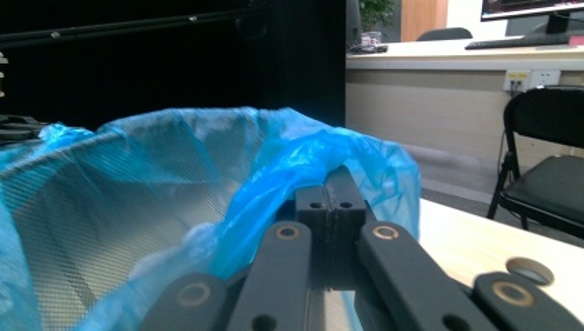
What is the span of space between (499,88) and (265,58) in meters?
1.207

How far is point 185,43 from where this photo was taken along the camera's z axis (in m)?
1.424

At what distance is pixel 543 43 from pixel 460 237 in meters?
1.453

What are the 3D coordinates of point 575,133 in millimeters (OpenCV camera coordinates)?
(715, -81, 750)

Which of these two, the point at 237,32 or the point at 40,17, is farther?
the point at 237,32

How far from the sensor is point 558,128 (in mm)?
775

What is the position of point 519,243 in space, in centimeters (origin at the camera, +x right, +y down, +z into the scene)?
(33.5, 11.5, 43.5)

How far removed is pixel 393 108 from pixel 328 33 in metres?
0.613

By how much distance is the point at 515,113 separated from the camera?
83.9 centimetres

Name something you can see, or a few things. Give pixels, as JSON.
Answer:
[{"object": "film", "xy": [172, 159]}]

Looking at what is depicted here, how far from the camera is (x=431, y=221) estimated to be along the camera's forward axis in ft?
1.663

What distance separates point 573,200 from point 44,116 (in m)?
1.744

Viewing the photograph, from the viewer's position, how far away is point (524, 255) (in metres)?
0.414

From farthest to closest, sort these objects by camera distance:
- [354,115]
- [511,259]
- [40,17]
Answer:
[354,115], [40,17], [511,259]

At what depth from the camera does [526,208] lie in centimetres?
89.6

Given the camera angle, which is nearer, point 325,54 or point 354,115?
point 325,54

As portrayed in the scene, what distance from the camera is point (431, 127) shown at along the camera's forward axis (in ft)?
5.398

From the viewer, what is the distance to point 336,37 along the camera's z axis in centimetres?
138.5
